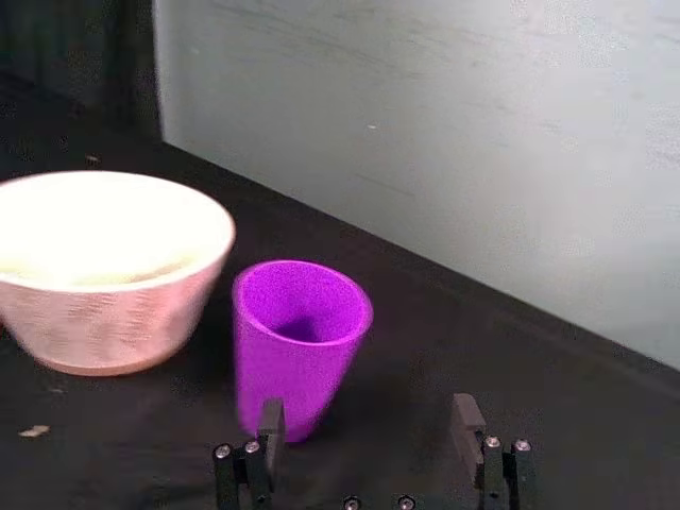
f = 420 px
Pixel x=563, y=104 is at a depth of 59.4 centimeters.
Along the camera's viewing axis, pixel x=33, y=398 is 22.2 centimeters out.
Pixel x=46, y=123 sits 52.3 centimeters from the camera.
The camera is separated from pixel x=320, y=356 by 18.2 centimeters.
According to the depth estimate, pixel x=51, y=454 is 20.6 centimeters from the camera.
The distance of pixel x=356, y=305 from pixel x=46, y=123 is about 52.5 centimeters.
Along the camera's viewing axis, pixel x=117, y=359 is 21.9 centimeters out.
